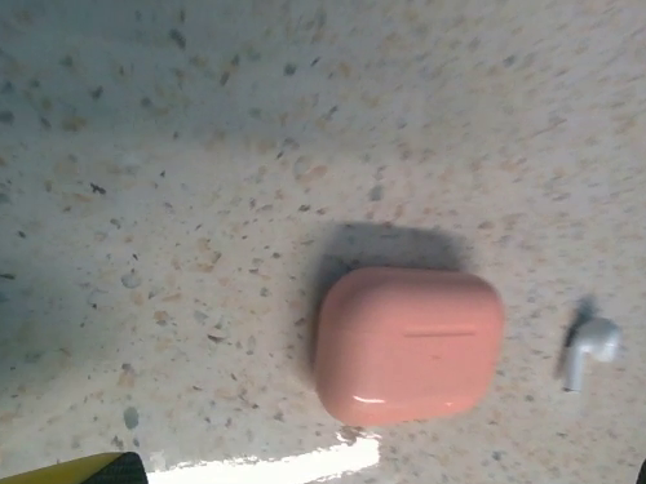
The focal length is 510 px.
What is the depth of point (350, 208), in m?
0.14
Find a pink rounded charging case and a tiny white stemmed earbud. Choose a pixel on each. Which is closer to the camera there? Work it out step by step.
Pink rounded charging case: at (410, 336), depth ≈ 13.3 cm
Tiny white stemmed earbud: at (596, 338), depth ≈ 20.0 cm
Depths: 13.3 < 20.0
Closer: pink rounded charging case
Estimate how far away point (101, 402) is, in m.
0.12
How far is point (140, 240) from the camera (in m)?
0.11
